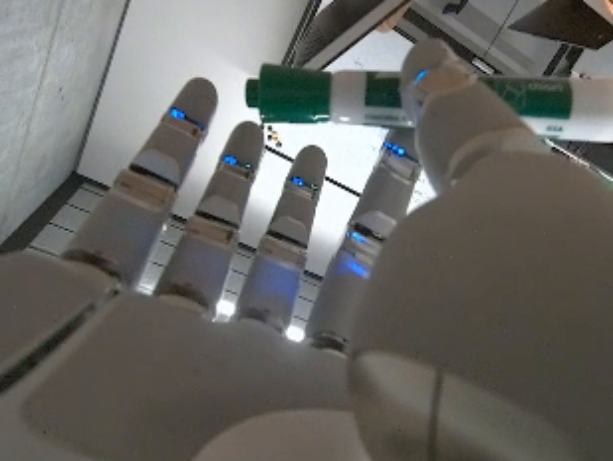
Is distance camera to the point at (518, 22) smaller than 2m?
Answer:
yes
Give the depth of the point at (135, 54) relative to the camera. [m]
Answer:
2.25m
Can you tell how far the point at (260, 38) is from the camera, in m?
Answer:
2.27m
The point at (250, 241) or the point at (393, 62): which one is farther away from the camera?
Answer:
the point at (250, 241)
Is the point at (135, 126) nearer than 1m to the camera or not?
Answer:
no
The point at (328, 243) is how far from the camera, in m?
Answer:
2.70m
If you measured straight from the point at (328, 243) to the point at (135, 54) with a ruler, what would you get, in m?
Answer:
1.40m
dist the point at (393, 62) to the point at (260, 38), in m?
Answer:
0.69m
